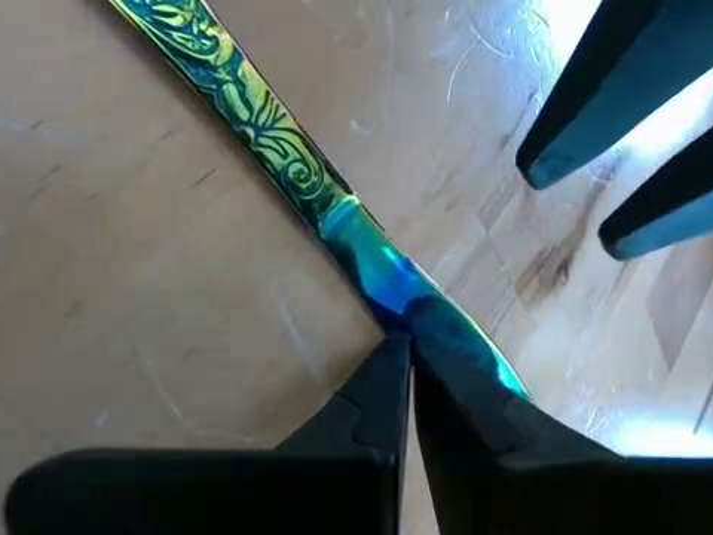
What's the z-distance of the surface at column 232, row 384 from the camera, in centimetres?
7.9 cm
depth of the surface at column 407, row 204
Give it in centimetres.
10.3 cm
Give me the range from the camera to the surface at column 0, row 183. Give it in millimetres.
64 mm
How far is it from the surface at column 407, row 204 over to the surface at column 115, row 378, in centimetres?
6.4 cm
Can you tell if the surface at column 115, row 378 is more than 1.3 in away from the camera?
yes
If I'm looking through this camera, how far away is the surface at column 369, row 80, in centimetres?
9.5 cm
